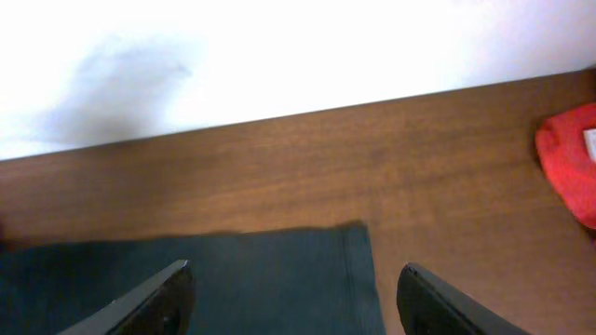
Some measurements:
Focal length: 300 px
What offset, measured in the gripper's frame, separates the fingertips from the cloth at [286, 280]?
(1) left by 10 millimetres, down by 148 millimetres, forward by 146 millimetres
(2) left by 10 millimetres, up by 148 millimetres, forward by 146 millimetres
1
